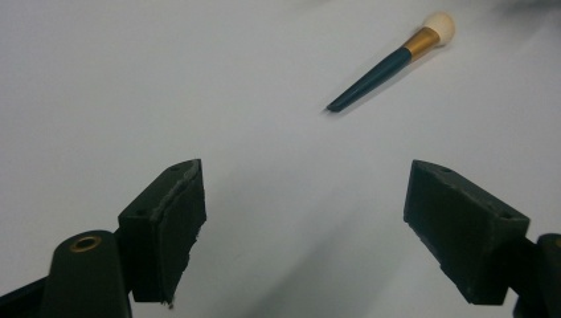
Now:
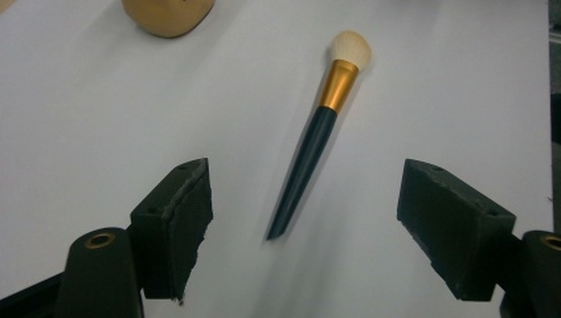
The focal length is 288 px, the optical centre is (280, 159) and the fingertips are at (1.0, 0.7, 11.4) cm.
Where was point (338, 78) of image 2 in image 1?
[422, 36]
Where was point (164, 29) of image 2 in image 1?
out of view
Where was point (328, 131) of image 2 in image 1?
[398, 67]
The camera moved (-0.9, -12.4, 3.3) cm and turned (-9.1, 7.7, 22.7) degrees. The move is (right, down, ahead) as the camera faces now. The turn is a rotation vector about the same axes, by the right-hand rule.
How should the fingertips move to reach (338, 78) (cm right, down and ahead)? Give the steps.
Match in image 1: (422, 36)
Lens distortion: small
With the camera's turn undone = (422, 36) rotated by (9.1, -7.7, -22.7) degrees = (320, -56)
Shift in y = -56 - 78 = -134 px
Pixels from centre = -56 - 159 = -215 px
Depth = (focal length * move down - pixels from centre * move ahead) / shift = (288 * (-12.4) - (-215) * 3.3) / (-134) = (-3571.2 - (-709.5)) / (-134) = -2861.7 / (-134) = 21.4 cm
Right of the camera = (x - centre x) * depth / focal length = (338 - 280) * 21.4 / 288 = 4.3 cm
Down from the camera = (y - centre y) * depth / focal length = (78 - 159) * 21.4 / 288 = -6.0 cm
Offset = (right, down, depth) - fingertips = (4.3, -6.0, 21.4) - (1.0, 0.7, 11.4) = (3.3, -6.7, 10.0) cm
If I closed now, would that point be between the fingertips? no
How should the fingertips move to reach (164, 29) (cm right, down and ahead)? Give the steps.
Match in image 1: out of view, so can't triangulate
Estimated depth ~ 24.9 cm
Right of the camera = (x - centre x) * depth / focal length = (164 - 280) * 24.9 / 288 = -10.0 cm
Down from the camera = (y - centre y) * depth / focal length = (29 - 159) * 24.9 / 288 = -11.2 cm
Offset = (right, down, depth) - fingertips = (-10.0, -11.2, 24.9) - (1.0, 0.7, 11.4) = (-11.0, -11.9, 13.5) cm
If I closed now, would that point be between the fingertips? no
